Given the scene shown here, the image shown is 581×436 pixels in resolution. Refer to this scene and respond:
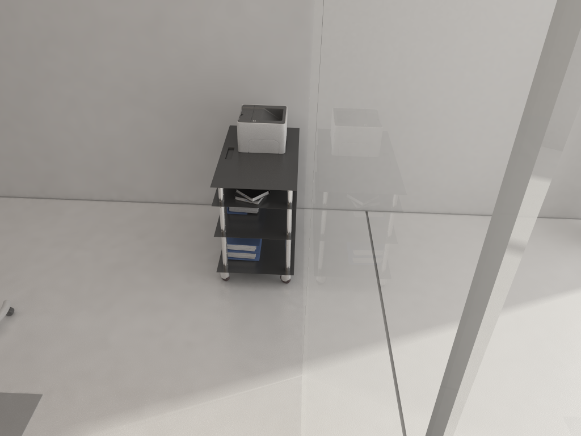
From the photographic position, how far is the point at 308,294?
2302mm

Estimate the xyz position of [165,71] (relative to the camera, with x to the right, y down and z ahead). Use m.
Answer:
(-0.99, -1.16, 3.98)

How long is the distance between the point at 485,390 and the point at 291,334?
3276 mm

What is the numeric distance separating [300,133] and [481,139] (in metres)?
4.10

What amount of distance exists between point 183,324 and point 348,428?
9.77 feet

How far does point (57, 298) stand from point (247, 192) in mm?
1582

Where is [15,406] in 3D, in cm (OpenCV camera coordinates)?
(-157, 107, 287)

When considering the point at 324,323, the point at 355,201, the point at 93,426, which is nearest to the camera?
the point at 355,201

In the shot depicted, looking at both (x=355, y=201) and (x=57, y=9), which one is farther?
(x=57, y=9)

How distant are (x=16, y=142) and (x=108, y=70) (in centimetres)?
114

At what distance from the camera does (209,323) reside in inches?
135

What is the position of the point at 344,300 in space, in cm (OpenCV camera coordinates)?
(8, 12, 71)

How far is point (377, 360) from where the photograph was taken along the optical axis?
0.42 metres

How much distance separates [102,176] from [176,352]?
2.04 meters

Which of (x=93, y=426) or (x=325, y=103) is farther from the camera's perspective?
(x=93, y=426)

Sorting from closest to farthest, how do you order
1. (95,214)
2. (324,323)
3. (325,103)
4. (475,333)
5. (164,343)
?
1. (475,333)
2. (324,323)
3. (325,103)
4. (164,343)
5. (95,214)

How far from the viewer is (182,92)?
407cm

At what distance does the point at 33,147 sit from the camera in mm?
4394

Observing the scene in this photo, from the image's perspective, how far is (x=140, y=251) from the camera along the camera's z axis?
160 inches

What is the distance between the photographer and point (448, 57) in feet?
0.81

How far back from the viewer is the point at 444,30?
26 cm

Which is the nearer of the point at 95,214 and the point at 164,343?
the point at 164,343

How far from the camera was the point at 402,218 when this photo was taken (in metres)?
0.34
